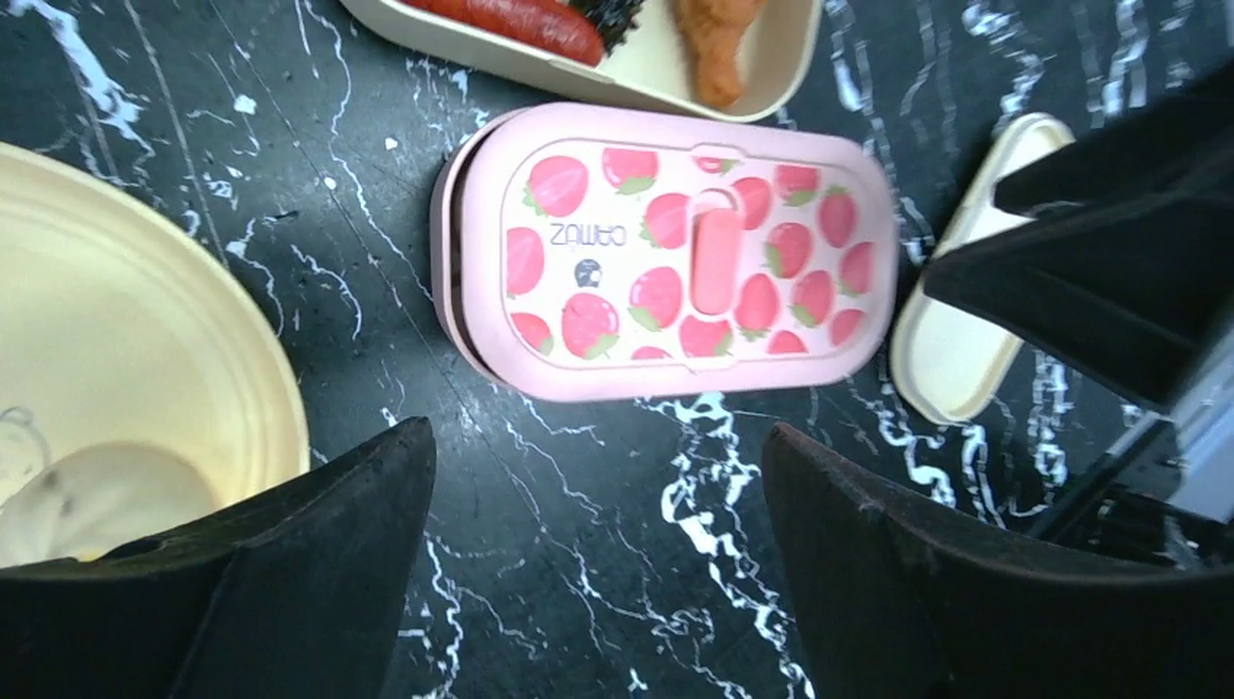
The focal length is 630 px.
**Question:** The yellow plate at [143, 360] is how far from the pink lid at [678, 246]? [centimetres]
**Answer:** approx. 18.9 centimetres

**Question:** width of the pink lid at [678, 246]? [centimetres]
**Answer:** approx. 10.1 centimetres

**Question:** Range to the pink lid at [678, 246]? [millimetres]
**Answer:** approx. 231 millimetres

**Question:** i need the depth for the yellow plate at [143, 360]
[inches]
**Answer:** approx. 8.3 inches

